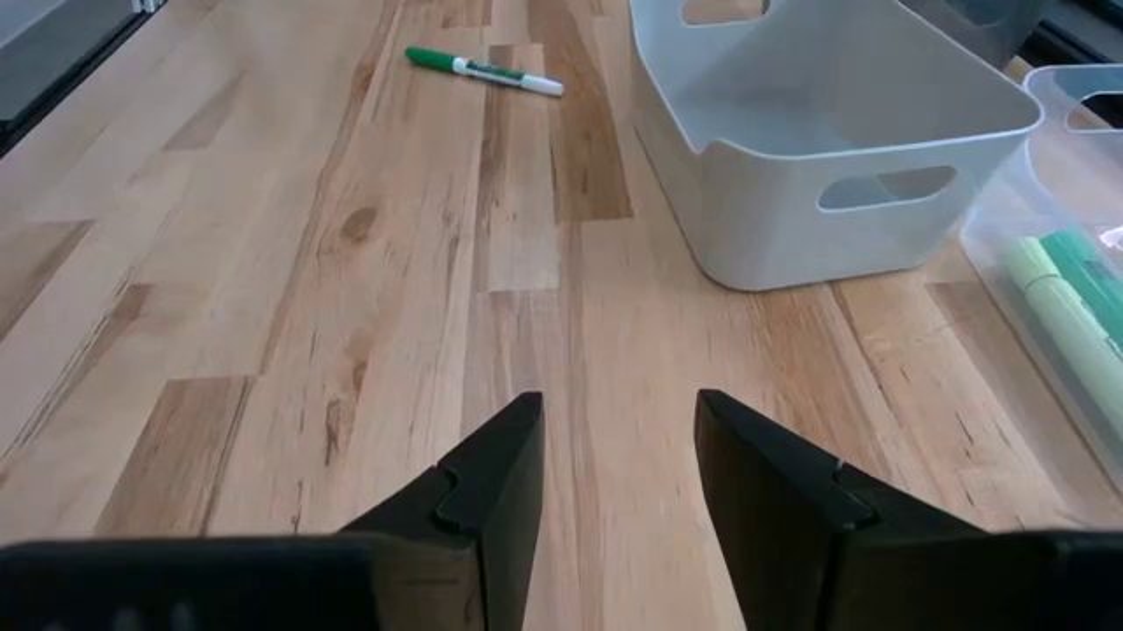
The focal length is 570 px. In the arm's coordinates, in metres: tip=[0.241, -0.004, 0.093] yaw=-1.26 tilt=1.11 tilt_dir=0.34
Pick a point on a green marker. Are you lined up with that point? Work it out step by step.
Green marker: at (427, 58)
Spot straight below the gripper: (622, 590)
Offset right in the picture ≈ -0.131 m
Offset up in the picture ≈ 0.382 m
Picture right, in the arm's axes = (cos(yaw), sin(yaw)) = (cos(-1.26), sin(-1.26)) = (0.306, -0.952)
Picture up, in the arm's axes = (-sin(yaw), cos(yaw)) = (0.952, 0.306)
Move = offset right × picture right + offset up × picture up = -0.131 × (0.306, -0.952) + 0.382 × (0.952, 0.306) = (0.324, 0.242) m
Target = tip + move = (0.241, -0.004) + (0.324, 0.242) = (0.565, 0.238) m
Length of the move = √(0.324² + 0.242²) = 0.404 m
Lined up (within 0.02 m)? 0.404 ≥ 0.02, so no
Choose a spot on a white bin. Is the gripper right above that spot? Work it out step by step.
White bin: at (832, 128)
Spot straight below the gripper: (622, 590)
Offset right in the picture ≈ 0.148 m
Offset up in the picture ≈ 0.273 m
Picture right, in the arm's axes = (cos(yaw), sin(yaw)) = (cos(-1.26), sin(-1.26)) = (0.306, -0.952)
Picture up, in the arm's axes = (-sin(yaw), cos(yaw)) = (0.952, 0.306)
Move = offset right × picture right + offset up × picture up = 0.148 × (0.306, -0.952) + 0.273 × (0.952, 0.306) = (0.305, -0.057) m
Target = tip + move = (0.241, -0.004) + (0.305, -0.057) = (0.546, -0.061) m
Length of the move = √(0.305² + (-0.057)²) = 0.310 m
Lined up (within 0.02 m)? 0.310 ≥ 0.02, so no
